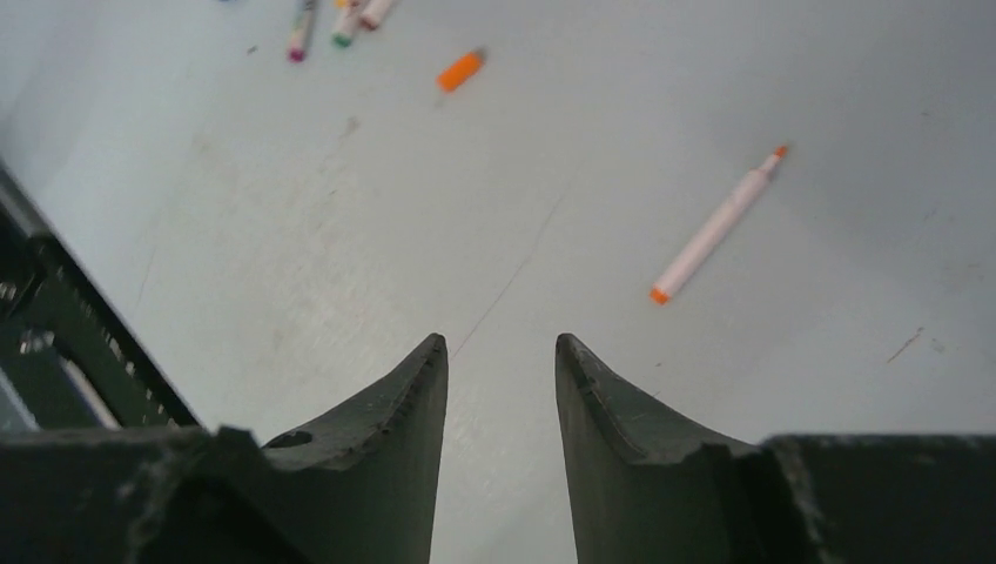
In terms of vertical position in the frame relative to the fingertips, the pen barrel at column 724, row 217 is further up.
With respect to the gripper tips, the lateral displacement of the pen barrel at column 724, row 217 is 129 mm right.
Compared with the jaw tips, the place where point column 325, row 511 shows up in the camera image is lower.
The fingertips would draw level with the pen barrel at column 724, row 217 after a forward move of 132 mm.
